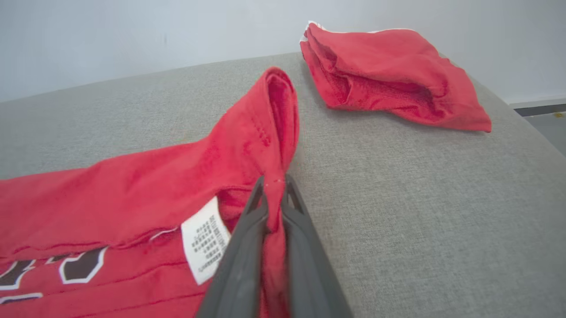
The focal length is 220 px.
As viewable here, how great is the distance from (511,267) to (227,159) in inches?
7.31

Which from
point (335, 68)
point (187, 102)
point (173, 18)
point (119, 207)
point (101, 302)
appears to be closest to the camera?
point (101, 302)

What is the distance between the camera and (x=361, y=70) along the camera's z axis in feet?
0.570

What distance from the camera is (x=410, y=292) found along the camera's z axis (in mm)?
118

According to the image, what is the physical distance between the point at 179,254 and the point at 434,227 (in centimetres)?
16.0

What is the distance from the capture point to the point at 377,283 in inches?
4.78

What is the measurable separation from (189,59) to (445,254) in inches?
21.48

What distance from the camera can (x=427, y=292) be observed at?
117mm

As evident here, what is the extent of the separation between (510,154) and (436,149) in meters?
0.062

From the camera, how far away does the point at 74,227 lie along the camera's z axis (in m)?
0.143

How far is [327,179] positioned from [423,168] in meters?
0.074

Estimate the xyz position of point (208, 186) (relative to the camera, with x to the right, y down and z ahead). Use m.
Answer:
(-0.051, 0.008, 0.147)

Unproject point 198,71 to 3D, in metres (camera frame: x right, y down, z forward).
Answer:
(-0.124, -0.150, 0.313)

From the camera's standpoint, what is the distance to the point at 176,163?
0.554 ft

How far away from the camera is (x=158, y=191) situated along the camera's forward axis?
0.153 m

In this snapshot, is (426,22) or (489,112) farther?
(426,22)

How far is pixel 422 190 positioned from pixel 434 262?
2.01 inches

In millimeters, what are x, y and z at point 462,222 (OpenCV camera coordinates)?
(117, 31, 139)

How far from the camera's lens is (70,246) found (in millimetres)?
136

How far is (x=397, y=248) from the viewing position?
0.132 metres

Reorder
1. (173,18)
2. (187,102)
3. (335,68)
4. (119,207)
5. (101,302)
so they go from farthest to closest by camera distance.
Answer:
(173,18), (187,102), (335,68), (119,207), (101,302)

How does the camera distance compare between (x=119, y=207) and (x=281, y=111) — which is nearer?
(x=281, y=111)

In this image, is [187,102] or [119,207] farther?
[187,102]
